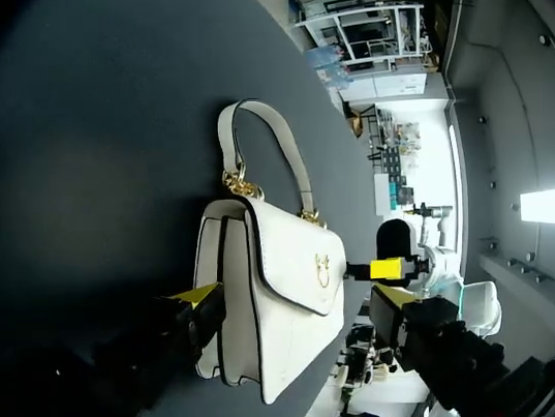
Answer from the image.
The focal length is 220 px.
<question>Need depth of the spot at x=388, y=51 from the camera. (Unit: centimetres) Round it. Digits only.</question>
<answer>305</answer>
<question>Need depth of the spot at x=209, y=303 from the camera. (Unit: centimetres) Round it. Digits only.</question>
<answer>9</answer>
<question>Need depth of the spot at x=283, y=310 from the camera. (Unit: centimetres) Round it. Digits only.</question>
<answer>14</answer>
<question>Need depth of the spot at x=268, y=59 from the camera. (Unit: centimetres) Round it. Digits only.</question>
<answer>23</answer>
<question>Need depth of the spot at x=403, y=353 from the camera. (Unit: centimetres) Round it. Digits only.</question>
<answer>6</answer>
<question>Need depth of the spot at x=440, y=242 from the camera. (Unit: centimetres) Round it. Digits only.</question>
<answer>128</answer>
